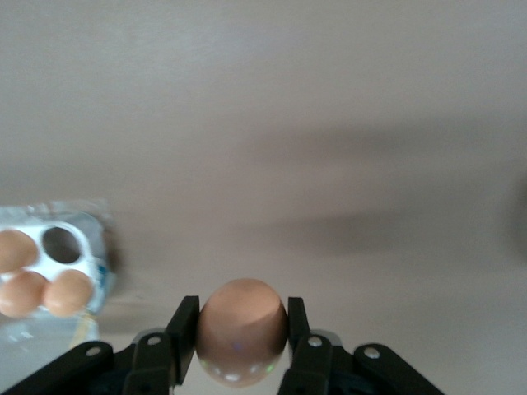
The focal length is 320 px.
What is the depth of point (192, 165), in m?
0.302
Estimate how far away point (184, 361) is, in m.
0.129
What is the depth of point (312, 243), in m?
0.325
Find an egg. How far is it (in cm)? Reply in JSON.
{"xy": [20, 294], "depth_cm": 29.2}
